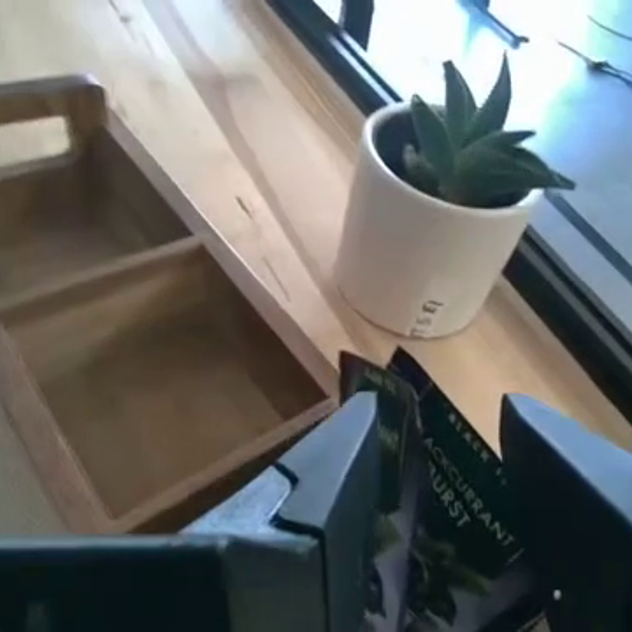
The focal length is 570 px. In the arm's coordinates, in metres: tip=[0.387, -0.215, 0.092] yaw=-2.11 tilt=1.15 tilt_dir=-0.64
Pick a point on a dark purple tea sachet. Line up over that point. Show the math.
Dark purple tea sachet: at (438, 483)
Where the gripper would land: (414, 482)
Gap right in the picture ~ 0.006 m
Gap up in the picture ~ 0.001 m
Picture right, in the arm's axes = (cos(yaw), sin(yaw)) = (cos(-2.11), sin(-2.11)) = (-0.513, -0.858)
Picture up, in the arm's axes = (-sin(yaw), cos(yaw)) = (0.858, -0.513)
Move = gap right * picture right + gap up * picture up = 0.006 * (-0.513, -0.858) + 0.001 * (0.858, -0.513) = (-0.002, -0.006) m
New position = tip + move = (0.387, -0.215) + (-0.002, -0.006) = (0.385, -0.221) m
Distance to move = sqrt((-0.002)**2 + (-0.006)**2) = 0.006 m
Lined up already (within 0.02 m)? 0.006 < 0.02, so yes
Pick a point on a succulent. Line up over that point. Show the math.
Succulent: at (469, 155)
Where the gripper would land: (414, 482)
Gap right in the picture ~ 0.022 m
Gap up in the picture ~ 0.130 m
Picture right, in the arm's axes = (cos(yaw), sin(yaw)) = (cos(-2.11), sin(-2.11)) = (-0.513, -0.858)
Picture up, in the arm's axes = (-sin(yaw), cos(yaw)) = (0.858, -0.513)
Move = gap right * picture right + gap up * picture up = 0.022 * (-0.513, -0.858) + 0.130 * (0.858, -0.513) = (0.100, -0.086) m
New position = tip + move = (0.387, -0.215) + (0.100, -0.086) = (0.487, -0.301) m
Distance to move = sqrt(0.100**2 + (-0.086)**2) = 0.132 m
Lined up already (within 0.02 m)? 0.132 >= 0.02, so no
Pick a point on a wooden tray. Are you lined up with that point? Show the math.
Wooden tray: at (104, 359)
Where the gripper would land: (414, 482)
Gap right in the picture ~ -0.096 m
Gap up in the picture ~ 0.066 m
Picture right, in the arm's axes = (cos(yaw), sin(yaw)) = (cos(-2.11), sin(-2.11)) = (-0.513, -0.858)
Picture up, in the arm's axes = (-sin(yaw), cos(yaw)) = (0.858, -0.513)
Move = gap right * picture right + gap up * picture up = -0.096 * (-0.513, -0.858) + 0.066 * (0.858, -0.513) = (0.106, 0.049) m
New position = tip + move = (0.387, -0.215) + (0.106, 0.049) = (0.493, -0.166) m
Distance to move = sqrt(0.106**2 + 0.049**2) = 0.117 m
Lined up (within 0.02 m)? 0.117 >= 0.02, so no
